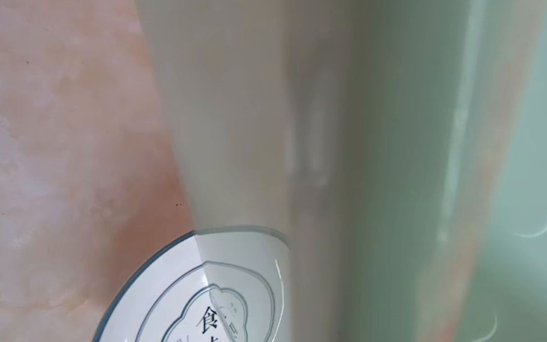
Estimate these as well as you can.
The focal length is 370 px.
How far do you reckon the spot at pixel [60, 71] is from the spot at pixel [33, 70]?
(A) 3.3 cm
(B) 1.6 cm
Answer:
(B) 1.6 cm
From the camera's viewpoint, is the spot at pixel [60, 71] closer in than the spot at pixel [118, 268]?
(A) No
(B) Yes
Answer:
(B) Yes
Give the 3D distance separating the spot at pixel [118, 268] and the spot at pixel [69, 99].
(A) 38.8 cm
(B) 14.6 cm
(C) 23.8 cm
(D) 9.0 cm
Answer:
(B) 14.6 cm
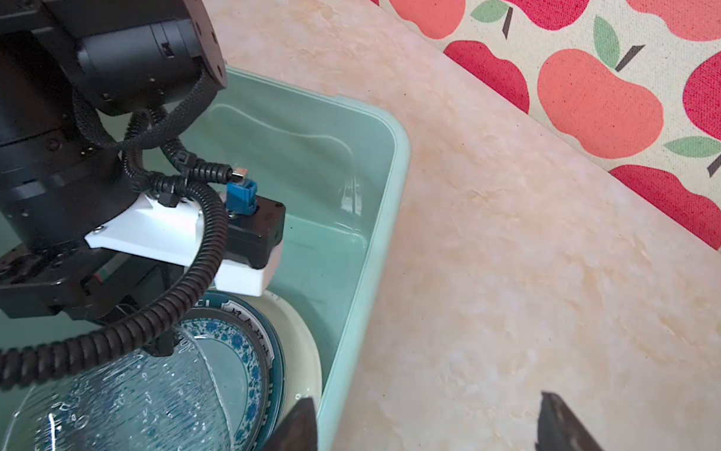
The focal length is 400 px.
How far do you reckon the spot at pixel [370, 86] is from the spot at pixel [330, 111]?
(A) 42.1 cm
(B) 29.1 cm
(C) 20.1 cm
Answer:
(B) 29.1 cm
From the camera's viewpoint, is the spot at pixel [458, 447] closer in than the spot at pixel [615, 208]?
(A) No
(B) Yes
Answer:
(B) Yes
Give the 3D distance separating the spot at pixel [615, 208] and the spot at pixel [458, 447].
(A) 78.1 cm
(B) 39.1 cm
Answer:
(B) 39.1 cm
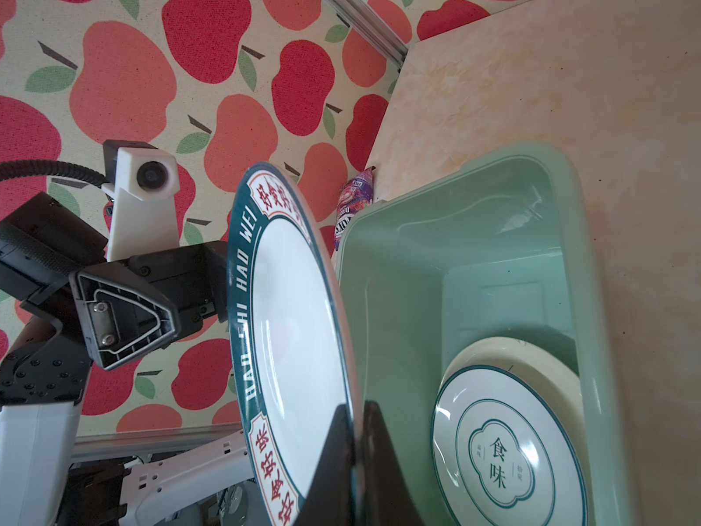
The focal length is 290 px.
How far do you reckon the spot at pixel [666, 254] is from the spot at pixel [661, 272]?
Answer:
1.7 cm.
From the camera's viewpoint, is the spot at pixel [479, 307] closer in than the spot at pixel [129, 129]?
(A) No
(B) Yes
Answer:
(B) Yes
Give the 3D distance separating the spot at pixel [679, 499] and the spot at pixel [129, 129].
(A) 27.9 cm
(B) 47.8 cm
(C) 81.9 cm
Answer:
(C) 81.9 cm
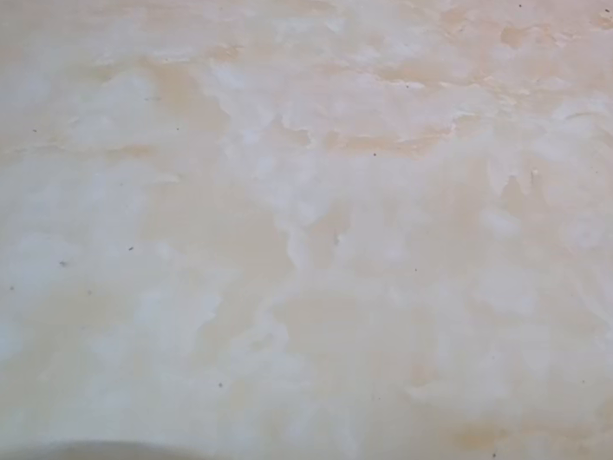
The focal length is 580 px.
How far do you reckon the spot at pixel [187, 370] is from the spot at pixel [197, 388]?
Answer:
0.7 cm.
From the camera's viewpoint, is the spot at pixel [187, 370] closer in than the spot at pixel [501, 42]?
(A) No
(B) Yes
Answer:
(B) Yes
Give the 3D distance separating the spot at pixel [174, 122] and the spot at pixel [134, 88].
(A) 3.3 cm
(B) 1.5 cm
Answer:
(A) 3.3 cm
